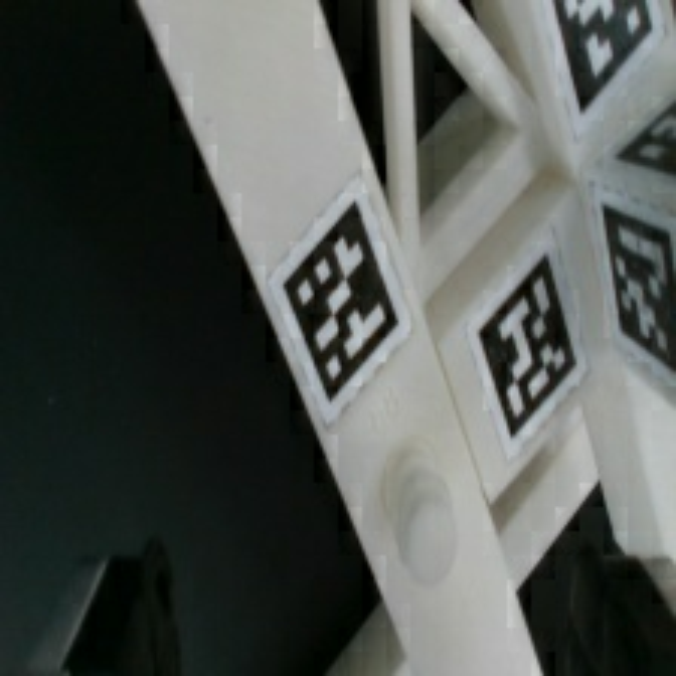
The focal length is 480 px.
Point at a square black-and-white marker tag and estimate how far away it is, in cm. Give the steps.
Pixel: (339, 297)
Edge pixels: (288, 322), (397, 279)
Span in pixels = sqrt((397 - 288)^2 + (322 - 279)^2) = 117 px
Real span: about 2.6 cm
Distance from the camera = focal length * real span / span in pixels = 480 * 2.6 / 117 = 10.7 cm
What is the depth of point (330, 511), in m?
0.232
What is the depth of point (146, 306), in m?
0.201
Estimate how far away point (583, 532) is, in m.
0.254
